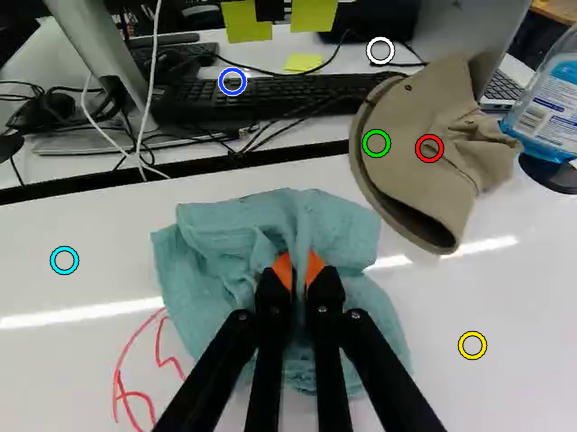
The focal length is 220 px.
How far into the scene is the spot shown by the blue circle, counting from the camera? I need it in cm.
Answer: Around 38.1 cm.
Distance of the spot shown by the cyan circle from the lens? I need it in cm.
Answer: Around 21.8 cm.
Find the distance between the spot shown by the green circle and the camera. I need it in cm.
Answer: Around 30.5 cm.
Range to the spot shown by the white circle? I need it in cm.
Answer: Around 52.7 cm.
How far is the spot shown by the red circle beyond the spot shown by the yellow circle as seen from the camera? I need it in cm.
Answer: Around 10.0 cm.
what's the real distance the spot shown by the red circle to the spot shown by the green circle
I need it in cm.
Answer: Around 6.7 cm.
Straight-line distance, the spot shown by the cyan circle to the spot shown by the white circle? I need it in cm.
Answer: Around 72.1 cm.
